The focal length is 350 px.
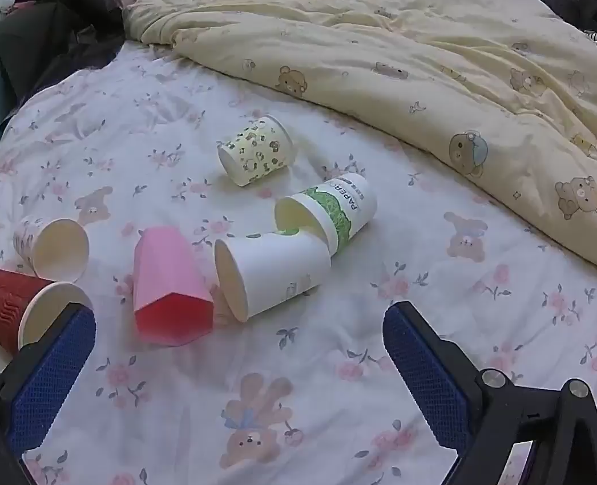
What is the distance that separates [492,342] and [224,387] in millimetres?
228

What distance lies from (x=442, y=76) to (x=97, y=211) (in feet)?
1.735

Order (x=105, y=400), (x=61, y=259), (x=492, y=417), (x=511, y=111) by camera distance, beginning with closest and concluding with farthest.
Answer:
(x=492, y=417)
(x=105, y=400)
(x=61, y=259)
(x=511, y=111)

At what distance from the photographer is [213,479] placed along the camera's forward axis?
201mm

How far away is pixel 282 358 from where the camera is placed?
27.4cm

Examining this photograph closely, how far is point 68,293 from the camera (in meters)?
0.232

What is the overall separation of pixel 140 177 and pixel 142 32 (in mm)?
629

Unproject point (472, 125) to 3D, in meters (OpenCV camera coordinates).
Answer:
(0.217, -0.133, 0.374)

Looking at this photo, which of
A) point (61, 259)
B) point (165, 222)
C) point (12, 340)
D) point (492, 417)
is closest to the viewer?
point (492, 417)

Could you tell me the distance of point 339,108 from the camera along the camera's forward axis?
0.480 meters

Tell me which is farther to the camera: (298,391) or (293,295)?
(293,295)

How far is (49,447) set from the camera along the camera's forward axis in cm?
19.4

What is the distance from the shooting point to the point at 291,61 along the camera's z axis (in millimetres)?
496

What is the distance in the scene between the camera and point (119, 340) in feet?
0.902

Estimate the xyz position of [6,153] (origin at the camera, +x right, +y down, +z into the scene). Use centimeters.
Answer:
(-47.0, -13.7, 41.3)

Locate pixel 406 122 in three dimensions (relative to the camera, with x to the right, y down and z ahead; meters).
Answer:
(0.140, -0.146, 0.411)

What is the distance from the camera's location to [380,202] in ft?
1.228

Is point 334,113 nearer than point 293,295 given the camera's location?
No

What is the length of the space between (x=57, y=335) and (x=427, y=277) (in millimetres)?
304

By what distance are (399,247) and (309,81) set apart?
29.4cm

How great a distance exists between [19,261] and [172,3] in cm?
90.7

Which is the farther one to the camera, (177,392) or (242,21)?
(242,21)

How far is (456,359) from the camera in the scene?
0.262 ft
